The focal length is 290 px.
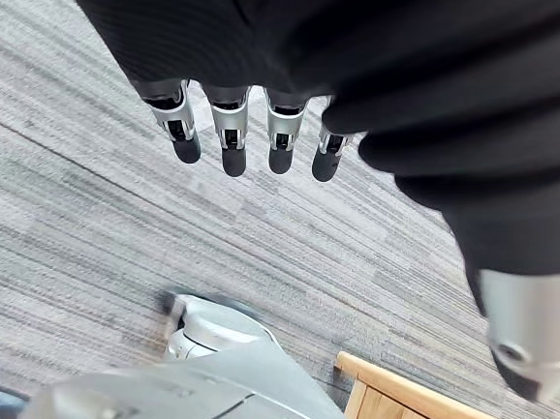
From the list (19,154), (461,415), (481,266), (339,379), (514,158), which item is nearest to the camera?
(514,158)

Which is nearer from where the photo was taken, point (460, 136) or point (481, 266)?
point (460, 136)

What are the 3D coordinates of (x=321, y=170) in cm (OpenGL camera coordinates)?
(3.0, 2.9, -21.4)

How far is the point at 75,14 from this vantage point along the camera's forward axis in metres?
0.569

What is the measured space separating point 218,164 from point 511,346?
59.3 centimetres

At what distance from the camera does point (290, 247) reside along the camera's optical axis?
0.670 meters

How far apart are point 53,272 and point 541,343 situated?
2.069 feet

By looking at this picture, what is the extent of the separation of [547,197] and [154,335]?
0.613m

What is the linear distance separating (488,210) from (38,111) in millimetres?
684

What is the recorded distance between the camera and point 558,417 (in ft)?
3.135

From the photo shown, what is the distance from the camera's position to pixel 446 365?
798 millimetres

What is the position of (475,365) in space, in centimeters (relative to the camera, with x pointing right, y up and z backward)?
(57.4, -45.8, -83.8)

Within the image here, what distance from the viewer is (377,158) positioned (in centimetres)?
7.4

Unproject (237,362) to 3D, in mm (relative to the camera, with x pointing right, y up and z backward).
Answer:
(-34, -123, -234)

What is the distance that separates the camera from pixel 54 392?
153 mm

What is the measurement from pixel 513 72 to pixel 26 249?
0.652 meters

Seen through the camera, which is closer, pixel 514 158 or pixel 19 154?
pixel 514 158

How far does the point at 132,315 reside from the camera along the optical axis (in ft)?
1.768

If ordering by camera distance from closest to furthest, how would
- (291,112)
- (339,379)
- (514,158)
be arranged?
(514,158) → (291,112) → (339,379)

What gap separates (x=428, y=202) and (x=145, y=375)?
17.5 cm

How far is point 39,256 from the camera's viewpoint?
504mm

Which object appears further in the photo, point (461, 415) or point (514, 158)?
point (461, 415)

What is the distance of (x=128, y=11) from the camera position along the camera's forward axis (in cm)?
6.4
